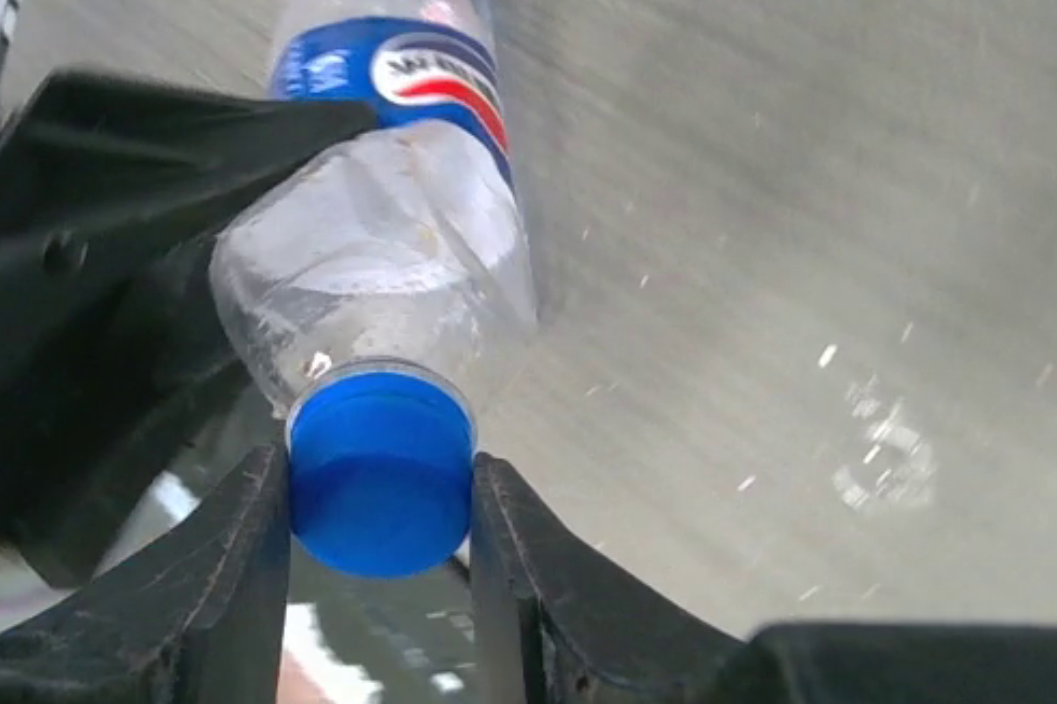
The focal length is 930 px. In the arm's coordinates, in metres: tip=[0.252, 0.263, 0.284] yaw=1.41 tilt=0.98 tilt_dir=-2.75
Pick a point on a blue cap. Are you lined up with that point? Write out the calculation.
Blue cap: at (377, 440)
Where the gripper would land if lowered vertically: (816, 356)
Gap right in the picture ~ 0.007 m, ignoring height (the point only appears left of the landing spot because of the viewpoint)
Gap up in the picture ~ 0.006 m, ignoring height (the point only appears below the landing spot because of the viewpoint)
Picture right, in the arm's axes = (cos(yaw), sin(yaw)) = (cos(1.41), sin(1.41)) = (0.160, 0.987)
Picture up, in the arm's axes = (-sin(yaw), cos(yaw)) = (-0.987, 0.160)
Move = gap right * picture right + gap up * picture up = 0.007 * (0.160, 0.987) + 0.006 * (-0.987, 0.160) = (-0.005, 0.008) m
New position = tip + move = (0.252, 0.263) + (-0.005, 0.008) = (0.247, 0.271) m
Length of the move = sqrt((-0.005)**2 + 0.008**2) = 0.009 m
Lined up (within 0.02 m)? 0.009 < 0.02, so yes
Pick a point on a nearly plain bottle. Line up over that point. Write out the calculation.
Nearly plain bottle: at (371, 272)
Where the gripper would land if lowered vertically: (816, 356)
Gap right in the picture ~ -0.016 m
Gap up in the picture ~ 0.031 m
Picture right, in the arm's axes = (cos(yaw), sin(yaw)) = (cos(1.41), sin(1.41)) = (0.160, 0.987)
Picture up, in the arm's axes = (-sin(yaw), cos(yaw)) = (-0.987, 0.160)
Move = gap right * picture right + gap up * picture up = -0.016 * (0.160, 0.987) + 0.031 * (-0.987, 0.160) = (-0.033, -0.011) m
New position = tip + move = (0.252, 0.263) + (-0.033, -0.011) = (0.219, 0.252) m
Length of the move = sqrt((-0.033)**2 + (-0.011)**2) = 0.035 m
Lined up to begin with (within 0.02 m)? 0.035 >= 0.02, so no
